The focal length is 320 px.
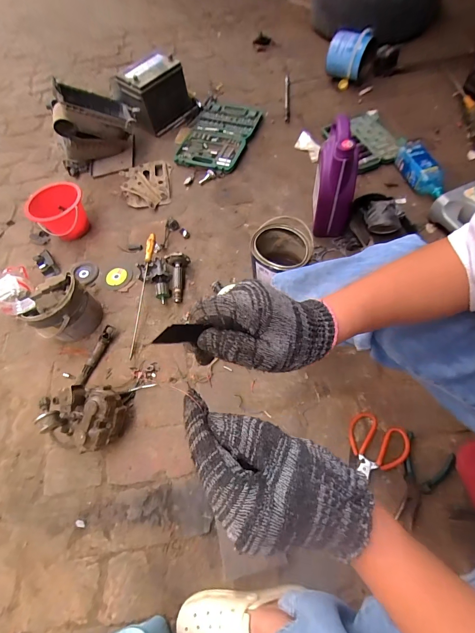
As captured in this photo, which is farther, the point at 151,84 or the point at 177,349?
the point at 151,84

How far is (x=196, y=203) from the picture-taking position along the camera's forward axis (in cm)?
111.0

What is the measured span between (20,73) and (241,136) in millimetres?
1244

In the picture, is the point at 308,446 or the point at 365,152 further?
the point at 365,152

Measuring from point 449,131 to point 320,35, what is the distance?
31.91 inches

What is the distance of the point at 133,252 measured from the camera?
102.0 centimetres

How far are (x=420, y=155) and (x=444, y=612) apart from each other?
116.5 cm

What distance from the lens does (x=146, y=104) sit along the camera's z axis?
1.166 meters

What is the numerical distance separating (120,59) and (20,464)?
1.743 meters

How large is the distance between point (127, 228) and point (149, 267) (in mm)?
243

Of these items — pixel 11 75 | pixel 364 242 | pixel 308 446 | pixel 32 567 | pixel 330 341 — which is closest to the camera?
pixel 308 446

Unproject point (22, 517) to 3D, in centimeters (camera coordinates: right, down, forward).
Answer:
(-48.2, 45.1, 71.4)

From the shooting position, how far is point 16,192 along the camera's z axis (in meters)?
1.169

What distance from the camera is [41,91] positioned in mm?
1463

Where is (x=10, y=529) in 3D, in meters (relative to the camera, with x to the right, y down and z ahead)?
(-0.504, 0.473, 0.705)

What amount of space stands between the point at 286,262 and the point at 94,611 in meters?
0.923

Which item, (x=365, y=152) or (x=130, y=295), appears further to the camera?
(x=365, y=152)

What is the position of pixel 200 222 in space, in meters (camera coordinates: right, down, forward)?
(-0.124, -0.313, 1.060)

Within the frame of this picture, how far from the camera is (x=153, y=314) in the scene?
3.037 ft

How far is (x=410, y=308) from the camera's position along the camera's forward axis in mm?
319

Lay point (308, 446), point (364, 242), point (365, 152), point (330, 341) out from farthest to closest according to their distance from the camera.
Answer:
point (365, 152), point (364, 242), point (330, 341), point (308, 446)

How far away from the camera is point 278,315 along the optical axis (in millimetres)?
242

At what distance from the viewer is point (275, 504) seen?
186 millimetres
